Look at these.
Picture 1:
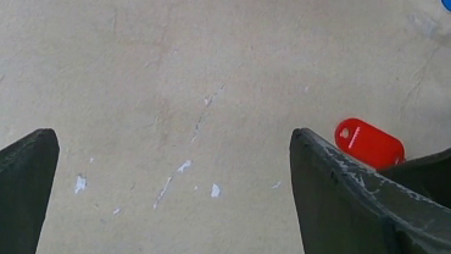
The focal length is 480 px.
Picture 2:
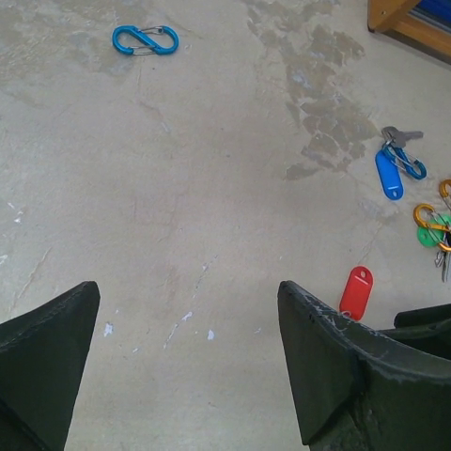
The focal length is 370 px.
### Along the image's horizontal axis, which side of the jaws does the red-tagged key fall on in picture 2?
right

